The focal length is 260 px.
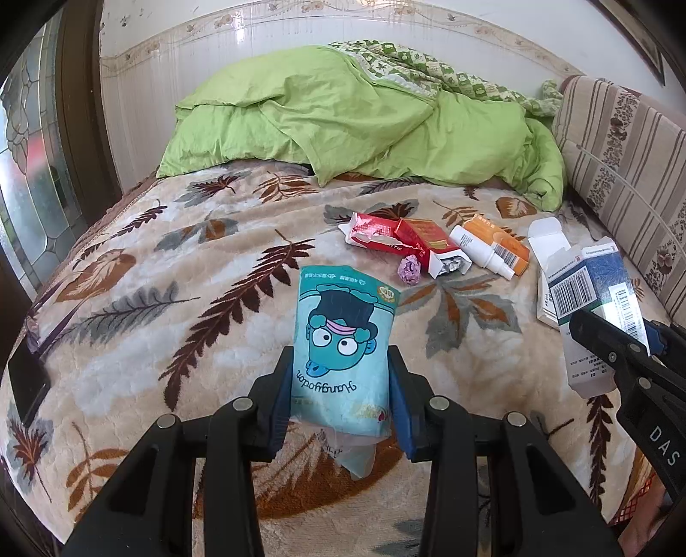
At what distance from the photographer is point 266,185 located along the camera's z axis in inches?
18.41

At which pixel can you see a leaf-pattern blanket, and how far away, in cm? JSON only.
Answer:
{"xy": [172, 300], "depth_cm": 23.4}

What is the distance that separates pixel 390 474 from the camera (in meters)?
0.129

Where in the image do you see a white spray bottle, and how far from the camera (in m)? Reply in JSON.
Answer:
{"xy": [480, 251], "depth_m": 0.289}

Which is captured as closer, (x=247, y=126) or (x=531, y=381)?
(x=531, y=381)

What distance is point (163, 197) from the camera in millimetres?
450

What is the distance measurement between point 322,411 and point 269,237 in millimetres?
268

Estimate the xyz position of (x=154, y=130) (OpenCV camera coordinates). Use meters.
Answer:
(-0.710, -0.590, 0.679)

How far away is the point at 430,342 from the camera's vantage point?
21.4 centimetres

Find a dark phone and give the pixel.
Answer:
[26, 381]

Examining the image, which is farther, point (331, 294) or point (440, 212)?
point (440, 212)

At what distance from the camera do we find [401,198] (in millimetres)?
434

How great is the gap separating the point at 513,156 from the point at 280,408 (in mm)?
702

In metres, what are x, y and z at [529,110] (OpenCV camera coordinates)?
(0.565, -0.525, 0.506)

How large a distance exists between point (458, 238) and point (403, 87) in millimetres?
426

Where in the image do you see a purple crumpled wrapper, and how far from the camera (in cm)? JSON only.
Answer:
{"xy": [410, 270], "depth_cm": 26.1}

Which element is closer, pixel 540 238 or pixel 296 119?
pixel 540 238

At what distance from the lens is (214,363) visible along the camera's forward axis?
18.7cm

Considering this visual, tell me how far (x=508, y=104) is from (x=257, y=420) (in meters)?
0.841

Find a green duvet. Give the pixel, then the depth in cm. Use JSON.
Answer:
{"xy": [365, 129], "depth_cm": 45.1}

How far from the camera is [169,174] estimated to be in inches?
20.67

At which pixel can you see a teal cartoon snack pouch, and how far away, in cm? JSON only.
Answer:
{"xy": [343, 343], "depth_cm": 10.1}

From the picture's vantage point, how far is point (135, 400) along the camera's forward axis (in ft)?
0.484
